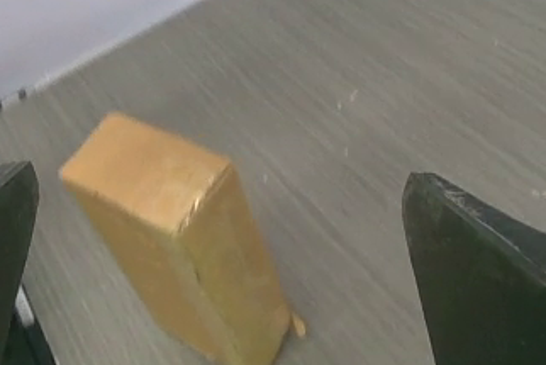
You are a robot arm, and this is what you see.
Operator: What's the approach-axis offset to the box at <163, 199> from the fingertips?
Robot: 10 centimetres
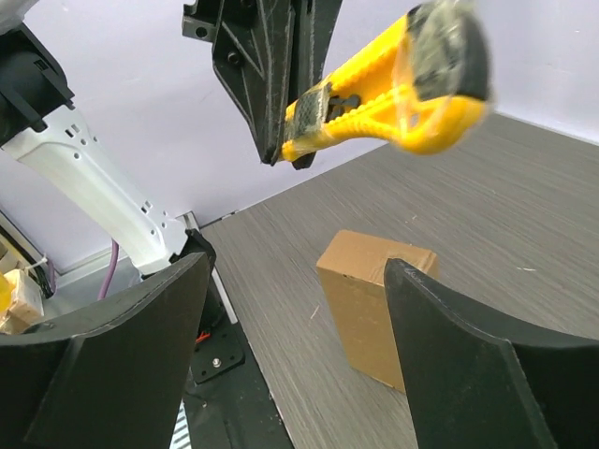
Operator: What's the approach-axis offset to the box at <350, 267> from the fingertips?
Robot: 10 centimetres
